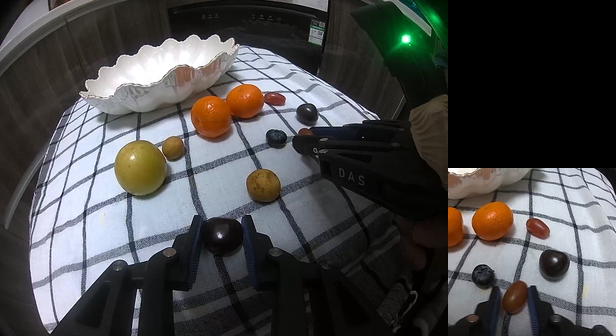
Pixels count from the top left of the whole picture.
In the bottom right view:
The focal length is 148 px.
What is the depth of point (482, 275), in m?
0.13
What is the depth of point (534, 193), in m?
0.23
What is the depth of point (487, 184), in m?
0.18
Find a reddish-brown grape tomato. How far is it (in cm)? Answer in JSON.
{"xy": [515, 297], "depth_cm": 11.1}
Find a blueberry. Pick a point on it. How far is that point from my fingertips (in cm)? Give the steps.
Where the fingertips would meet: pixel (515, 290), depth ≈ 12.9 cm
Blueberry: pixel (483, 276), depth ≈ 12.8 cm
Forward = object depth - fingertip depth = 12.8 - 12.9 = -0.1 cm
Right of the fingertips ≈ -2.8 cm
Down from the fingertips ≈ -1.3 cm
Distance = sqrt(forward^2 + right^2 + down^2) = sqrt((-0.1)^2 + (-2.8)^2 + (-1.3)^2) = 3.1 cm
